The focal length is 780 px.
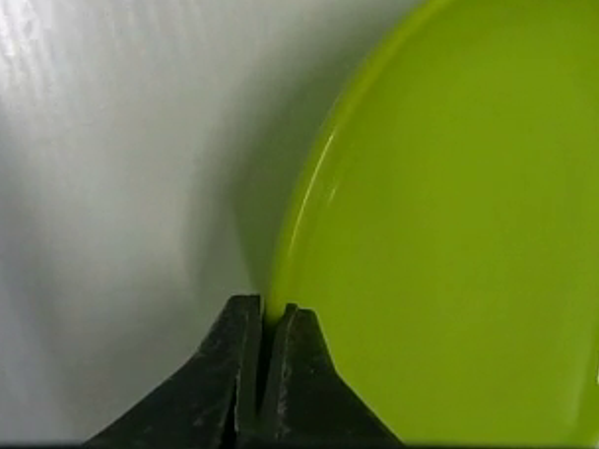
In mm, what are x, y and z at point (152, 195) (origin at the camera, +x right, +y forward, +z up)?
(-31, 162, 6)

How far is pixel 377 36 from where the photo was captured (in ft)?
0.582

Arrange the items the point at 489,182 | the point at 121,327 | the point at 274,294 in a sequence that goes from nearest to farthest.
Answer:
the point at 274,294, the point at 121,327, the point at 489,182

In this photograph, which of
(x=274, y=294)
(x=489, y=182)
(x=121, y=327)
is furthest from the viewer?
(x=489, y=182)

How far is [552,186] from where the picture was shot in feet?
0.683

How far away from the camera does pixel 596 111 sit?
0.677 ft

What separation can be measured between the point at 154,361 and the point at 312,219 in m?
0.048

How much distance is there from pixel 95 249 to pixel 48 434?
0.042 metres

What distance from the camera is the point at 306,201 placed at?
153 millimetres

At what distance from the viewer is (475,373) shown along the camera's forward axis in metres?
0.208

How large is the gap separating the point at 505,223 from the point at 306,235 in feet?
0.220

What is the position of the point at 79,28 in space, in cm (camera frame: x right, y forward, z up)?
(-4.2, 14.8, 3.7)

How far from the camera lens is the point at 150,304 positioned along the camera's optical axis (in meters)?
0.168

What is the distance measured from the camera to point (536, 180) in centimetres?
20.4

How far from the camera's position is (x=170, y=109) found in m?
0.159

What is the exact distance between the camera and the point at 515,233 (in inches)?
8.09

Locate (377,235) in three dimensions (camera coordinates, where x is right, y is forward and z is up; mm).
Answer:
(18, 178, -3)

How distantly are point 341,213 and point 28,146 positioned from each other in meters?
0.066

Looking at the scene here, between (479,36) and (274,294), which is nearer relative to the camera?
(274,294)

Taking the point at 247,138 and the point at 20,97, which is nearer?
the point at 20,97

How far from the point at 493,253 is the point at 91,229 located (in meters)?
0.104

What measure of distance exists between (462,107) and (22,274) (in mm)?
105

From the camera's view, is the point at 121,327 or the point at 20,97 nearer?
the point at 20,97
